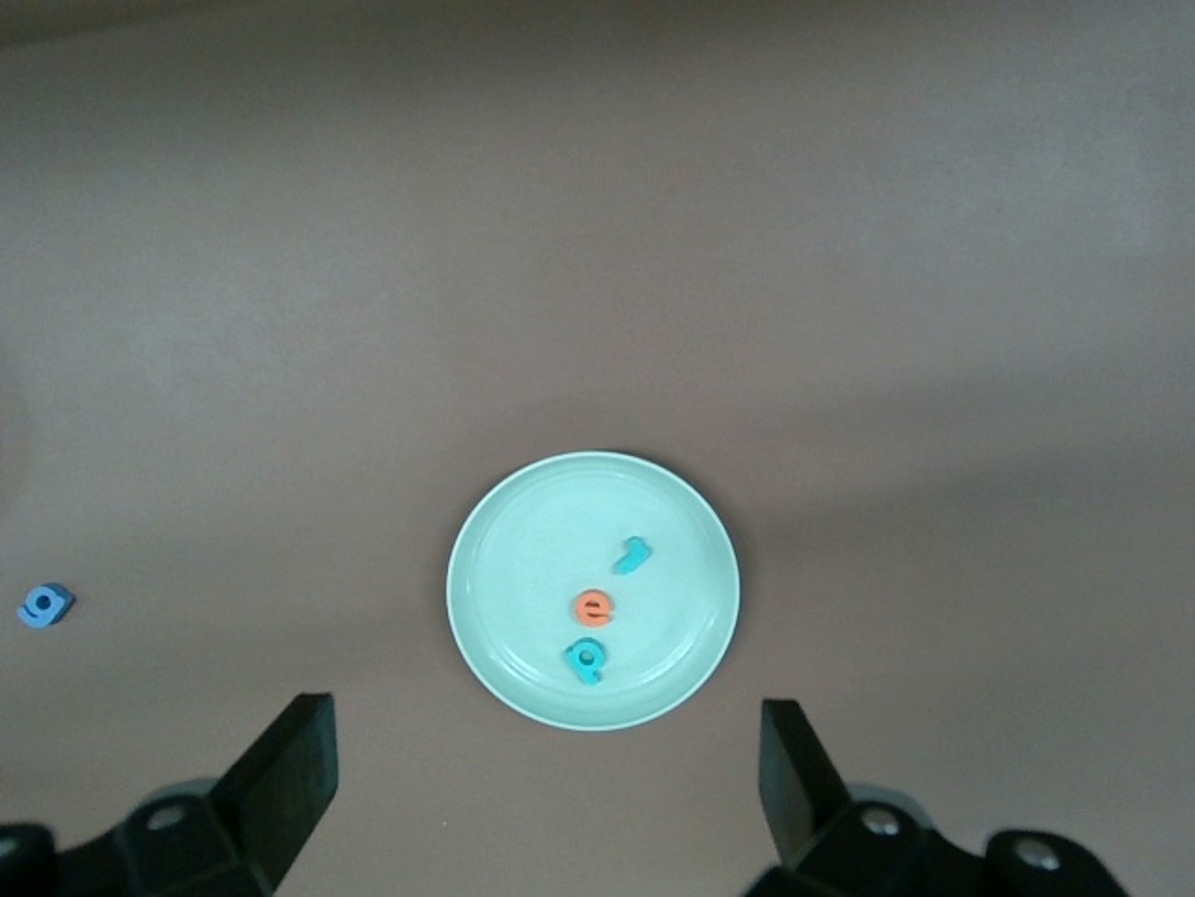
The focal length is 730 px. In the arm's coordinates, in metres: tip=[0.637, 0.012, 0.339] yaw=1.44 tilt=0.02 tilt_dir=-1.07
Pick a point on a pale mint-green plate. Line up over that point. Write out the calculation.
Pale mint-green plate: pixel (549, 531)
Going straight down, the gripper lands at: (587, 478)
Error right in the picture ~ -0.027 m
Error up in the picture ~ -0.038 m
Picture right, in the arm's axes = (cos(yaw), sin(yaw)) = (cos(1.44), sin(1.44)) = (0.130, 0.991)
Picture up, in the arm's axes = (-sin(yaw), cos(yaw)) = (-0.991, 0.130)
Move = error right * picture right + error up * picture up = -0.027 * (0.130, 0.991) + (-0.038) * (-0.991, 0.130) = (0.034, -0.032) m
Target = tip + move = (0.637, 0.012) + (0.034, -0.032) = (0.671, -0.020) m
Distance to move = sqrt(0.034**2 + (-0.032)**2) = 0.047 m
Lined up already (within 0.02 m)? 0.047 >= 0.02, so no
